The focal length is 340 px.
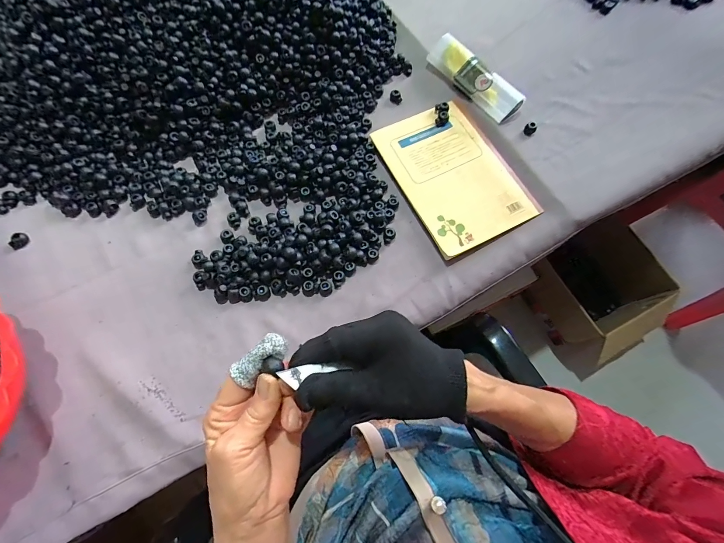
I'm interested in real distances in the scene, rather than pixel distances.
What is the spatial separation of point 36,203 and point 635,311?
1.232 meters

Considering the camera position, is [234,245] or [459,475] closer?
[459,475]

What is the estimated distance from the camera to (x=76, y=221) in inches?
16.77

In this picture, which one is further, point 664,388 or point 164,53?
point 664,388

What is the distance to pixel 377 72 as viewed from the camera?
1.651 ft

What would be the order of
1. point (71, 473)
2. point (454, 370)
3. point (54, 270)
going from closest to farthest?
point (454, 370) < point (71, 473) < point (54, 270)

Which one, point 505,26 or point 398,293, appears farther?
point 505,26

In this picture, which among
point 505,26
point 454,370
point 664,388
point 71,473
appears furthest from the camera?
point 664,388

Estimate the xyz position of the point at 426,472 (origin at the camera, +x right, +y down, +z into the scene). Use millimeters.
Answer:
(51, 157, 263)

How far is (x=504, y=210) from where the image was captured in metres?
0.426

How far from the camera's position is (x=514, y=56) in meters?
0.517

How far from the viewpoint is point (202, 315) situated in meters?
0.387

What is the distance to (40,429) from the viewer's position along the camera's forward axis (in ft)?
1.119

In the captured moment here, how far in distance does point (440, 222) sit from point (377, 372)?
249 mm

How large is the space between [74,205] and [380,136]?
40.6 centimetres

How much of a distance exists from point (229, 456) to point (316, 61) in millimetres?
492

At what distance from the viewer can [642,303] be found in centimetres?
85.1

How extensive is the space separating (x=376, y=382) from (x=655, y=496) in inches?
9.47

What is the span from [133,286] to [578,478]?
49.7 centimetres

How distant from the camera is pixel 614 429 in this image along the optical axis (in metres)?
0.281

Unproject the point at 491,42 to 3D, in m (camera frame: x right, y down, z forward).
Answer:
(0.208, -0.368, 0.538)

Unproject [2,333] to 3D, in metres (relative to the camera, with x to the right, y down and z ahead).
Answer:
(-0.332, 0.057, 0.310)

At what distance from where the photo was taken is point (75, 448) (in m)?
0.335
